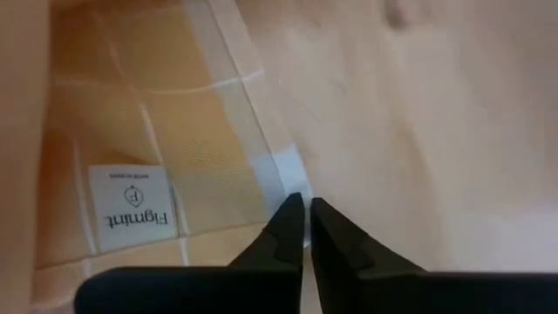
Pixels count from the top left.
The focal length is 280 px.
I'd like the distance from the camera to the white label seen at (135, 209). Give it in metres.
0.102 metres

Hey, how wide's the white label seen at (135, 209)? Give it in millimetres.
27 millimetres

